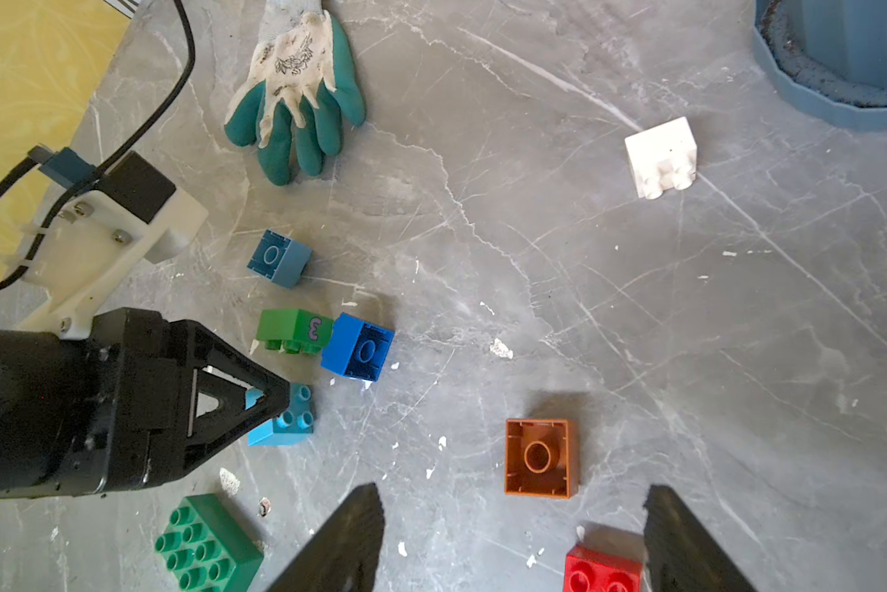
would the blue brick at (355, 352) be more than 1.5 centimetres across
[A] No [B] Yes
-> B
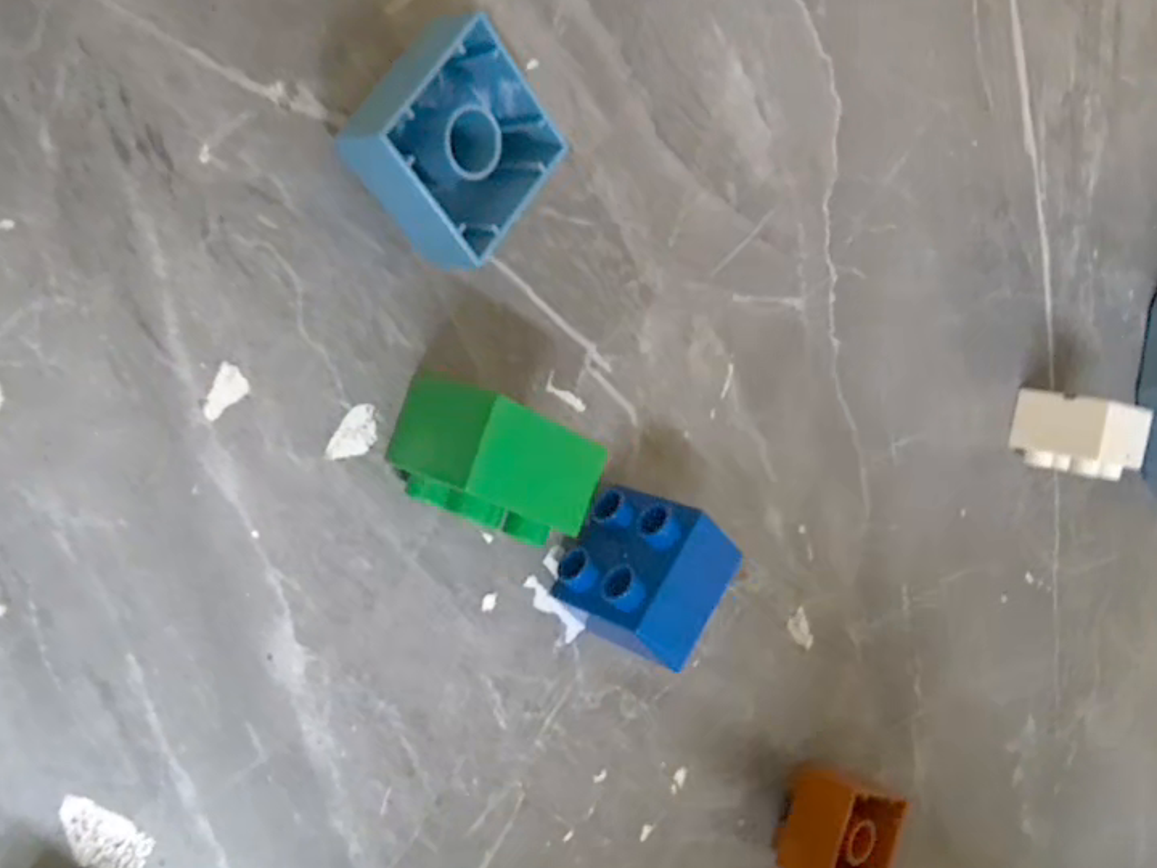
would the light blue lego brick at (449, 140) be more than 7 centimetres across
[A] No [B] Yes
-> A
